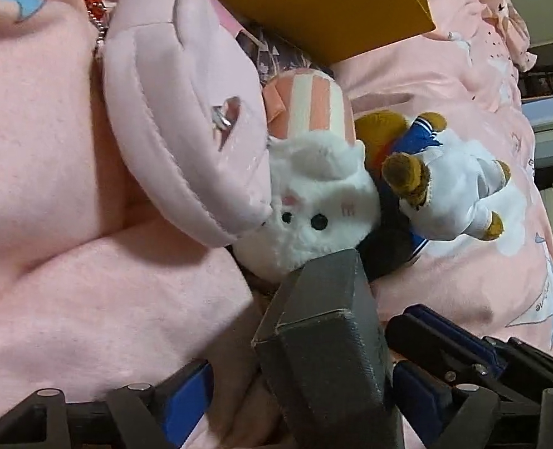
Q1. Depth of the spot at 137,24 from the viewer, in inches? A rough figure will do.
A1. 5 inches

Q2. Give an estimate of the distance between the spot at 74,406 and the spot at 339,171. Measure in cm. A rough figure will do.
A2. 14 centimeters

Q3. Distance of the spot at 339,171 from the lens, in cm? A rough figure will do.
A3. 18 centimeters

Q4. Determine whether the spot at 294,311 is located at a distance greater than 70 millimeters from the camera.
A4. Yes

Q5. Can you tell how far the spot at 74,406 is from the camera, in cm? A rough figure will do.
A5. 9 centimeters

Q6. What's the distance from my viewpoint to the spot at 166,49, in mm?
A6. 118 millimeters

